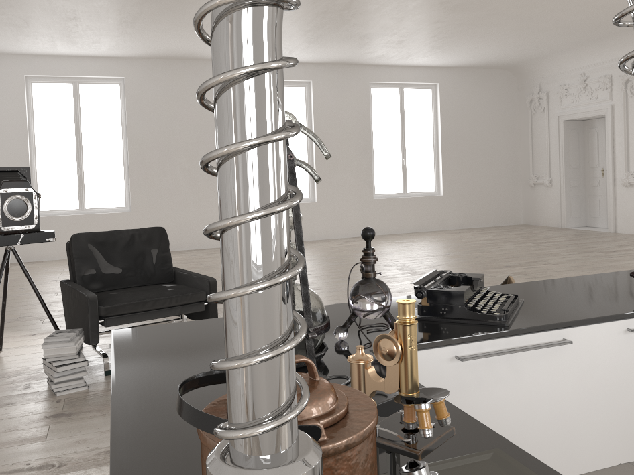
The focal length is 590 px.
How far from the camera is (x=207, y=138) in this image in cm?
1197

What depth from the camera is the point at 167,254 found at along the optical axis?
17.2 ft

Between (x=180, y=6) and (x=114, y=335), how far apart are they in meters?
7.34

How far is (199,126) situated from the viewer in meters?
11.9

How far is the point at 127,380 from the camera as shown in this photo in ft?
4.62

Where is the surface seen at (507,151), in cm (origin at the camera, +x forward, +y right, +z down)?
(1433, 466, -212)

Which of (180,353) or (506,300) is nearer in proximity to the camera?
(180,353)

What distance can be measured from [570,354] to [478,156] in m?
12.9

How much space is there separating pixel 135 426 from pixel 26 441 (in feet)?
8.31

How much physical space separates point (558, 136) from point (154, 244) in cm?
1072

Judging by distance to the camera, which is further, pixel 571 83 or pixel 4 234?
pixel 571 83

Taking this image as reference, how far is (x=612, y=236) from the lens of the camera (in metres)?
11.3

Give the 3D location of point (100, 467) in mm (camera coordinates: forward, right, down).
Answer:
(2924, -1031, 1092)

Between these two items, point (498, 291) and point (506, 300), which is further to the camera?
point (498, 291)

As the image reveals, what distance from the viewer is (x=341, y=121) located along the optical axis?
1288 cm

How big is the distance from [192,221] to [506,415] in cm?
1079

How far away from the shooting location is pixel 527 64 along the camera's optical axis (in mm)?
13461

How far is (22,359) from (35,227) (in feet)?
3.63

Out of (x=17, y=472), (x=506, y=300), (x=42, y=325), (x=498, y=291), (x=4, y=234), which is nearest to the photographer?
(x=506, y=300)

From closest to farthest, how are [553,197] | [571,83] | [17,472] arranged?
[17,472], [571,83], [553,197]

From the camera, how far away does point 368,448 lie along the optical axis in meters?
0.54

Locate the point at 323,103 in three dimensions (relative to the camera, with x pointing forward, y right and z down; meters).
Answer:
(12.71, 0.15, -2.91)

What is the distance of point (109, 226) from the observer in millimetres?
11527
